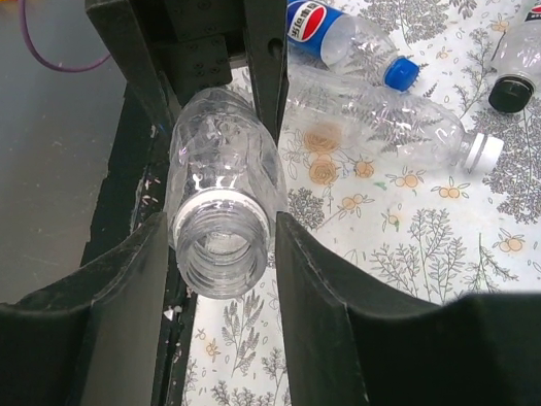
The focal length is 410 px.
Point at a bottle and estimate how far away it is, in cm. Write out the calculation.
Pixel: (351, 44)
Edges: (339, 73), (360, 18)
Span in the image = √((360 − 339)² + (73 − 18)²) = 59 px
Physical span ≈ 5.9 cm
Depth = focal length × physical span ÷ span in the image = 410 × 5.9 ÷ 59 = 41.0 cm
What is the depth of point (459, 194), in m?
0.357
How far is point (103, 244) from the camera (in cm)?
44.4
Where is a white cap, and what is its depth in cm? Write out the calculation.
Pixel: (484, 155)
Edges: (476, 171), (491, 137)
Span in the image = √((491 − 476)² + (171 − 137)²) = 37 px
Physical span ≈ 3.0 cm
Depth = focal length × physical span ÷ span in the image = 410 × 3.0 ÷ 37 = 33.2 cm
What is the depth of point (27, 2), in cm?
76.1
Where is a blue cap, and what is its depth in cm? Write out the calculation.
Pixel: (402, 73)
Edges: (388, 68), (414, 81)
Span in the image = √((414 − 388)² + (81 − 68)²) = 29 px
Physical span ≈ 2.8 cm
Depth = focal length × physical span ÷ span in the image = 410 × 2.8 ÷ 29 = 39.6 cm
